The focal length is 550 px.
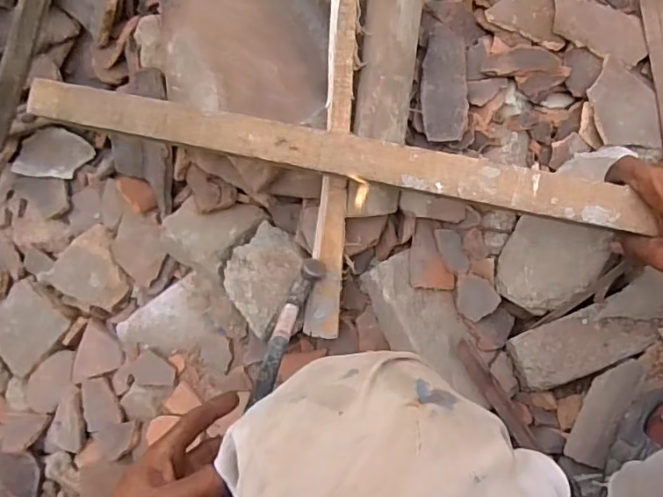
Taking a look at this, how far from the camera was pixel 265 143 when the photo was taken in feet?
1.662

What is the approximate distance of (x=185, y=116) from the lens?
0.530m

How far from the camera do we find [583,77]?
55.5cm

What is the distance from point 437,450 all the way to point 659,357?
476 mm

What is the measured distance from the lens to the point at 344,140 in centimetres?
48.8

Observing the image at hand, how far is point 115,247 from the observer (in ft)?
2.609

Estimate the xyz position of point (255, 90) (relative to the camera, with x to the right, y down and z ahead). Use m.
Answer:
(-0.083, -0.176, 0.618)

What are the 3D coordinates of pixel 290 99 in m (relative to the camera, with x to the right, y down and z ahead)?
(-0.043, -0.163, 0.601)

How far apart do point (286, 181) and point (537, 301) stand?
304mm

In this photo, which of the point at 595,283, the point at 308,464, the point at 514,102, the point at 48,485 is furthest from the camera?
the point at 48,485

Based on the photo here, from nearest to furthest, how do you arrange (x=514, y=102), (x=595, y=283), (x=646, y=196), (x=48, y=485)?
(x=646, y=196) → (x=595, y=283) → (x=514, y=102) → (x=48, y=485)

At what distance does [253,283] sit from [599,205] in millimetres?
385

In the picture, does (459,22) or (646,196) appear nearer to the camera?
(646,196)

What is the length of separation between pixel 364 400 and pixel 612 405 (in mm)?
455

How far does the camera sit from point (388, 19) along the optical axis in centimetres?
51.1

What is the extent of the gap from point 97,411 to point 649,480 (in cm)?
67.1

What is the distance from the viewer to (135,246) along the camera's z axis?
779 mm

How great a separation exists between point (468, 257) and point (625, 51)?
27.5cm

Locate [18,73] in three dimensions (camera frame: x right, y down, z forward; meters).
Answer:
(-0.383, -0.217, 0.718)

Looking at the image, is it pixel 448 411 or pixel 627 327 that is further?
pixel 627 327

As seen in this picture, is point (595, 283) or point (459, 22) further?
point (459, 22)

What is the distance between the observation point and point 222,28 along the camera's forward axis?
632 mm

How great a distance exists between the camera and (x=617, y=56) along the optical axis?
0.535 m
